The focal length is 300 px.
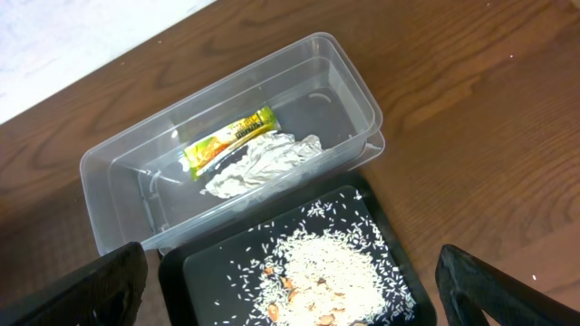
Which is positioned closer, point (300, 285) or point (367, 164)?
point (300, 285)

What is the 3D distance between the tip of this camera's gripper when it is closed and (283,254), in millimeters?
278

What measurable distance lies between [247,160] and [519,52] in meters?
0.38

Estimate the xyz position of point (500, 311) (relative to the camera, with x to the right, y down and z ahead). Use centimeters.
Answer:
(5.0, 3.6, 6.9)

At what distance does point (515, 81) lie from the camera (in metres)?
0.37

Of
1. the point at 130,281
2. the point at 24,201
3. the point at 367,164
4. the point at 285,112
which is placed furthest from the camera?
the point at 24,201

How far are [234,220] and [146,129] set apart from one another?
0.503 feet

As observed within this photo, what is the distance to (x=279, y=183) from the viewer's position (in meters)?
0.34

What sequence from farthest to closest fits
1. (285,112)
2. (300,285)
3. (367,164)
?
(285,112), (367,164), (300,285)

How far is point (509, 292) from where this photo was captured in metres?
0.07

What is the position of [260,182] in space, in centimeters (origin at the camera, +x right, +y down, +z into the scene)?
(-3.4, 2.6, 37.5)

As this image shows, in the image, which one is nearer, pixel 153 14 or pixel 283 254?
pixel 283 254

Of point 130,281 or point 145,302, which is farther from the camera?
point 145,302

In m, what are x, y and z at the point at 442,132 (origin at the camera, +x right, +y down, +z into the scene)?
(0.195, -0.037, 0.368)

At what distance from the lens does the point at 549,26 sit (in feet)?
1.25

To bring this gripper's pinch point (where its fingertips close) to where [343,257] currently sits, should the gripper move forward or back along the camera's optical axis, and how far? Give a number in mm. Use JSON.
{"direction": "forward", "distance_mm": 253}

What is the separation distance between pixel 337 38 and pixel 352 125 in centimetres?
14.2

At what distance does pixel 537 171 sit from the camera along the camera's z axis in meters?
0.34

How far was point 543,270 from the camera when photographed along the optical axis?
12.25 inches

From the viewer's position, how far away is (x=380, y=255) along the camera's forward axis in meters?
0.34

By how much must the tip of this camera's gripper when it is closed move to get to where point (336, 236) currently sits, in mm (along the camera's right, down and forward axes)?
(60, 56, 261)

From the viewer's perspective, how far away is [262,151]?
38.1 centimetres

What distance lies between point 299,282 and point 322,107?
224mm

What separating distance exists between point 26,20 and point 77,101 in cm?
13.2

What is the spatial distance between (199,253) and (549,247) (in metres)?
0.40

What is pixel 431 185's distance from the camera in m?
0.35

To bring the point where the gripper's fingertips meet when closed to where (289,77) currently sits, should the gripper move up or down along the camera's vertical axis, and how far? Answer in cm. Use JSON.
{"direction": "up", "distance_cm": 13.9}
